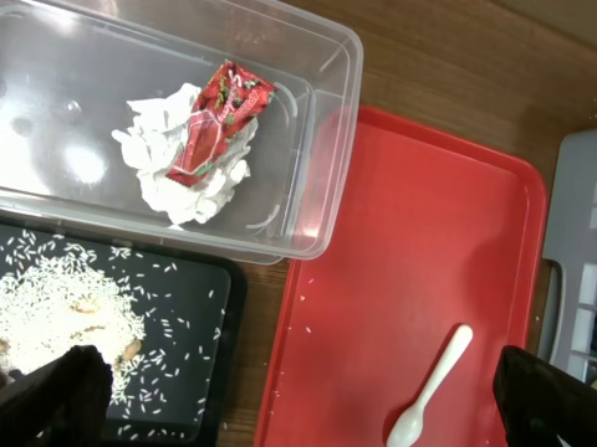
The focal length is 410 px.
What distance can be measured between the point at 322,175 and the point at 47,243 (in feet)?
0.782

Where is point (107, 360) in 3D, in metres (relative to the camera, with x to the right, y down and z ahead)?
(-0.164, 0.119, 0.347)

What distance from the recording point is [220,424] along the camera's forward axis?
374 millimetres

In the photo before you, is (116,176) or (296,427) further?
(296,427)

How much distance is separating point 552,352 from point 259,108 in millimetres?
424

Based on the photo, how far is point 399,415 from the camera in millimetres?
426

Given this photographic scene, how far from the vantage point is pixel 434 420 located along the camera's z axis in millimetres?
439

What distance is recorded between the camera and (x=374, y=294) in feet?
1.392

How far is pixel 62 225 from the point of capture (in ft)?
1.122

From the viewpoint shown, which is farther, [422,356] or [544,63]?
[544,63]

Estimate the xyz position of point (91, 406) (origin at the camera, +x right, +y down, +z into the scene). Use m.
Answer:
(-0.046, 0.040, 0.089)

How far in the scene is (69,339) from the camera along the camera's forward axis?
0.340 metres

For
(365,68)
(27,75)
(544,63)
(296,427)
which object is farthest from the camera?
(544,63)

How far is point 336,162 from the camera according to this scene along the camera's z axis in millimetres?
321

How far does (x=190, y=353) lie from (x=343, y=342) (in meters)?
0.151

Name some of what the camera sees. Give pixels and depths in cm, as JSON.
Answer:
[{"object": "spoon", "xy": [432, 388], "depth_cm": 43.3}]

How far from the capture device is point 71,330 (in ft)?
1.117

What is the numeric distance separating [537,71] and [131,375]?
0.576m
